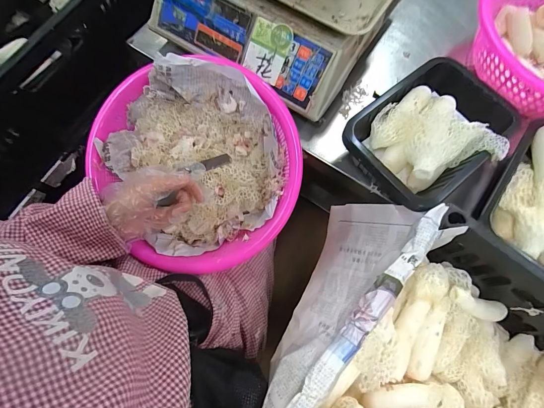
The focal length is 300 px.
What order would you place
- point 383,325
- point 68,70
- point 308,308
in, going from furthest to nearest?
1. point 68,70
2. point 308,308
3. point 383,325

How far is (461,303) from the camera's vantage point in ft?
1.289

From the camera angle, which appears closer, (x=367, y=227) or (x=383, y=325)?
(x=383, y=325)

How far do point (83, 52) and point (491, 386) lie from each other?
0.821m

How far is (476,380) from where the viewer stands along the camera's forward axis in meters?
0.409

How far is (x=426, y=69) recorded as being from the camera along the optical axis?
43.9 centimetres

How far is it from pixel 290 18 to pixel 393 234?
330mm

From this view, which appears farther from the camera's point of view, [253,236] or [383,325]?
[253,236]

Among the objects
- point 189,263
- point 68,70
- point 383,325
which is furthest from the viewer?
point 68,70

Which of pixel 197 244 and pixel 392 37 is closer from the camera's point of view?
pixel 197 244

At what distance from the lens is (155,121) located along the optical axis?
45.9 centimetres

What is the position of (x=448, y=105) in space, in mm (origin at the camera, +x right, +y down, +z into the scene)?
(239, -133, 407)

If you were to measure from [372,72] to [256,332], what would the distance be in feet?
1.529

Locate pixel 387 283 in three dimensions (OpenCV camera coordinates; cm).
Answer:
(13.0, 8.9, 33.9)

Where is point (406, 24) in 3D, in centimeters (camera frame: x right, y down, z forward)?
(24.0, -32.1, 53.8)

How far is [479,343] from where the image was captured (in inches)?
16.49

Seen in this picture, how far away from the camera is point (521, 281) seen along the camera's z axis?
0.377 metres

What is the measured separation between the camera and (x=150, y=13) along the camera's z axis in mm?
472

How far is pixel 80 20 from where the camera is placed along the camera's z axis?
0.493 meters

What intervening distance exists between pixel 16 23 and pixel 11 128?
0.763 feet

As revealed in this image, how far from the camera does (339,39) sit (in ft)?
1.349

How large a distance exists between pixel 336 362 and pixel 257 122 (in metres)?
0.324

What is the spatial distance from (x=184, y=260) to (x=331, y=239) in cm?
23.6
